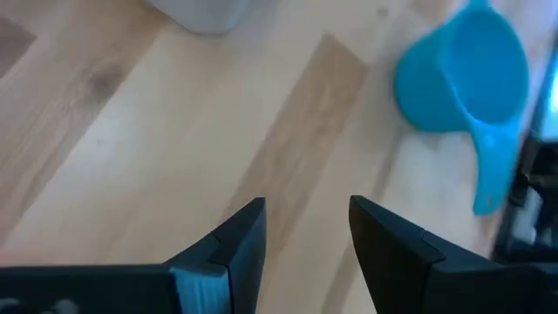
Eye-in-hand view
The range from the camera to the teal cup at <466, 78> is 0.23m.
The 3D distance between the spot at <107, 47> and the spot at <486, 78> comes to 0.27m.
Comparing the spot at <118, 283> with the spot at <486, 78>, the object at greater depth is the spot at <486, 78>.
The spot at <241, 159> lies at roughly 0.19m from the camera.
